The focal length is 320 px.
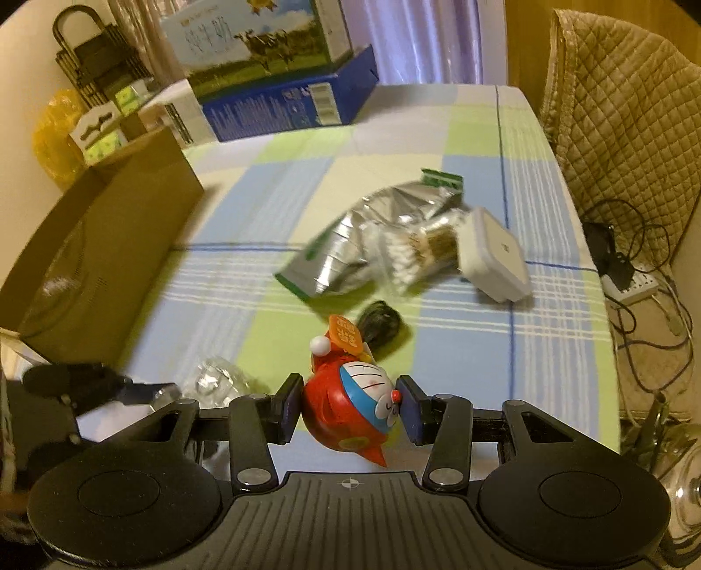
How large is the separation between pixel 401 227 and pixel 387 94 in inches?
16.22

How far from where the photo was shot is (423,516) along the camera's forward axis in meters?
0.047

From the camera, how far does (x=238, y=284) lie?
12.87 inches

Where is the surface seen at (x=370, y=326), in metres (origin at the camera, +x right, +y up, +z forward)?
(0.016, -0.018, 0.242)

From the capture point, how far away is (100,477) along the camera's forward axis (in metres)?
0.045

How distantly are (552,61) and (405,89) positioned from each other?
0.978ft

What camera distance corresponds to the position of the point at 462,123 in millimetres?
418

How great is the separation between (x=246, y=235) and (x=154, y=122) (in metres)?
0.467

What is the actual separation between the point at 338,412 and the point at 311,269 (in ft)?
0.574

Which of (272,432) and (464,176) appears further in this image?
(464,176)

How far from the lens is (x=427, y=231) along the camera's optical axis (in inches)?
10.47

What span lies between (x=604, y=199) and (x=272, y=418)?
0.750 m

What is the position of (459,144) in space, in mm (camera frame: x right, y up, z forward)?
(148, 213, 387)

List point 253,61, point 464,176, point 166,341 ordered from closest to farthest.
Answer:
point 166,341
point 464,176
point 253,61

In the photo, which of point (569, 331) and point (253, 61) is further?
point (253, 61)

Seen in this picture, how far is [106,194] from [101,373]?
0.205 m

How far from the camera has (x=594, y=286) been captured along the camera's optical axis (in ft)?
0.770

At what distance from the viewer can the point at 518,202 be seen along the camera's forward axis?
0.308 metres

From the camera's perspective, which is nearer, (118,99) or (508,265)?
(508,265)

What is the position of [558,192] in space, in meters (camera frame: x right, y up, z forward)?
(0.238, 0.126, 0.304)

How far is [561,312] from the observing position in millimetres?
230

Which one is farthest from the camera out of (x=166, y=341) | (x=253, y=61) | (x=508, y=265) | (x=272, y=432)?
(x=253, y=61)

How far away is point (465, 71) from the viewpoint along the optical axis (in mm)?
1077
